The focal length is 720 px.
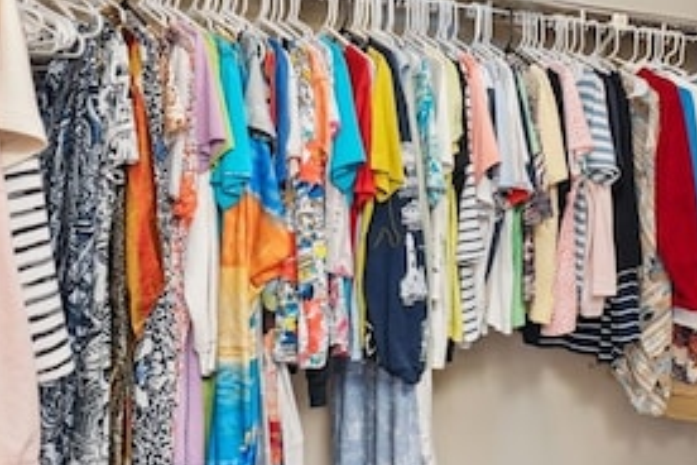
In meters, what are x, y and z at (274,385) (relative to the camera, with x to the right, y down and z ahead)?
(-0.15, 0.34, 1.71)

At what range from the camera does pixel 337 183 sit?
168 cm

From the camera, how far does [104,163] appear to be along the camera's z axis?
59.2 inches

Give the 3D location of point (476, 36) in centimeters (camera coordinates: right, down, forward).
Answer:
(39, -59, 211)

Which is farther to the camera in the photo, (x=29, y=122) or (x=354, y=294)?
(x=354, y=294)

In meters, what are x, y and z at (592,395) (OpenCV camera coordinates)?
(0.89, 0.59, 2.51)

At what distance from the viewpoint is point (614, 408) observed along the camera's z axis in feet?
8.34

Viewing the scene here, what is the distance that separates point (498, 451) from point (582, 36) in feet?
4.62

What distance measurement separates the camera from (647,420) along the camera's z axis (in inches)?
102

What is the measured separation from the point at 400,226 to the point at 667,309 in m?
0.94

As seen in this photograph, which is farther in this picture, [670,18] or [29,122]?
[670,18]

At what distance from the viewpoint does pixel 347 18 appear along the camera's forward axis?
2.13 metres

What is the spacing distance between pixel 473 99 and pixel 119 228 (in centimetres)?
85

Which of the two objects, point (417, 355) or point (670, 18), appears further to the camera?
point (670, 18)

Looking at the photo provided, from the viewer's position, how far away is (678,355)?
2119 mm

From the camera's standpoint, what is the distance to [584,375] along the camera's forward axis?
2491mm

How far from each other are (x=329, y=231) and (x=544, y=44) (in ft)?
3.45

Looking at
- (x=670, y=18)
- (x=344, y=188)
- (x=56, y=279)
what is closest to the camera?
(x=56, y=279)

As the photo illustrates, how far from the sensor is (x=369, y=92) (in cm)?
170

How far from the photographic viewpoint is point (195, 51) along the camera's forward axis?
1601mm

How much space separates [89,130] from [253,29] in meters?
0.45

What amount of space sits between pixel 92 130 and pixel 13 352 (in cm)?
62

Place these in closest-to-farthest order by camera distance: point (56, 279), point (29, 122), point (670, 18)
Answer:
1. point (29, 122)
2. point (56, 279)
3. point (670, 18)
